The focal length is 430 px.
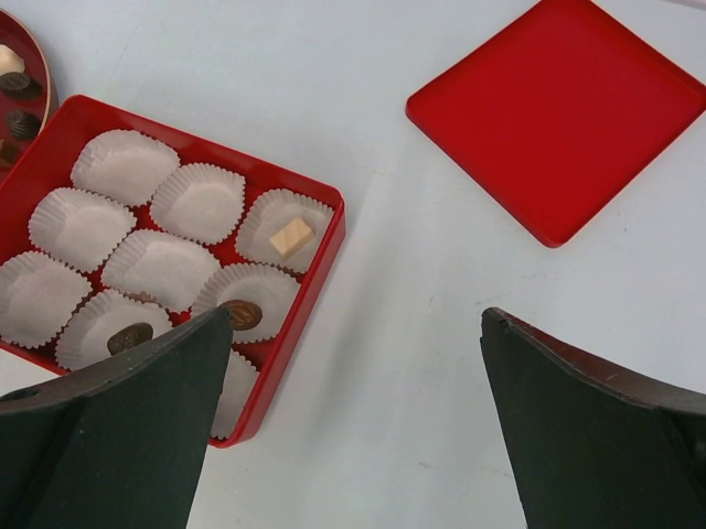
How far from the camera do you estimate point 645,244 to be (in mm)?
381

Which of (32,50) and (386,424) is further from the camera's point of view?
(32,50)

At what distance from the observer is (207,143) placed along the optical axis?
35.0 cm

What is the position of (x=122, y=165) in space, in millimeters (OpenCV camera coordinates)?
(-214, -92, 389)

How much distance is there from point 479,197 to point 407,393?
0.612ft

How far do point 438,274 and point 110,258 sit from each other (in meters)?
0.27

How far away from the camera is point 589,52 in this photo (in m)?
0.45

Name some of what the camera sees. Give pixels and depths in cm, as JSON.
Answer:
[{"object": "tan cube", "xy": [292, 236], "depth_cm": 36.2}, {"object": "box", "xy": [321, 266], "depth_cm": 32.9}]

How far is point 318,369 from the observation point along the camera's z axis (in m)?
0.34

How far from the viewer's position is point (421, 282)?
368mm

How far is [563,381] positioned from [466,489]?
27.3 cm

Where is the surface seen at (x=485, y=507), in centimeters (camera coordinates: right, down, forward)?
(9.5, 17.8, 31.6)

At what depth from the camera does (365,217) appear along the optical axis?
387 millimetres

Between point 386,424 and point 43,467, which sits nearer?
point 43,467

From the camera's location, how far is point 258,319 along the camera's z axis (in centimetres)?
34.8

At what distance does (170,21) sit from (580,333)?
51.2cm

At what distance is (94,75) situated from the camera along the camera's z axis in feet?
1.43
